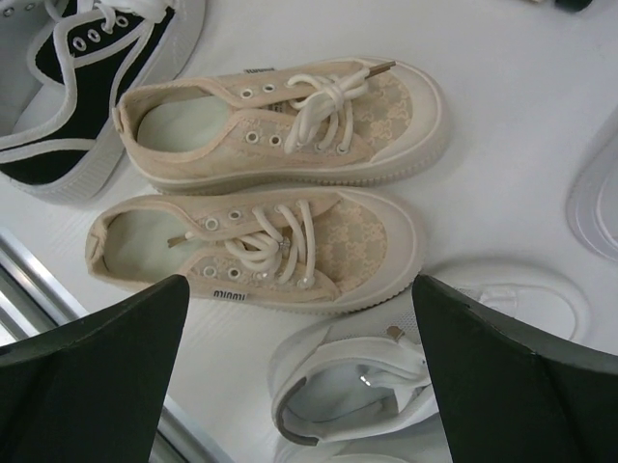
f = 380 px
(1) Answer left or right: which side of the hand is the shoe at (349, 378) on in the photo?
Solution: right
(2) are my fingertips left of the beige sneaker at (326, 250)?
Solution: yes
(3) To put the shoe at the beige sneaker, which way in the frame must it move? Answer with up or down.
Solution: up
(4) Hey, if I nudge the gripper 0.04 m forward, are the fingertips going to end up short of the shoe?
Solution: no
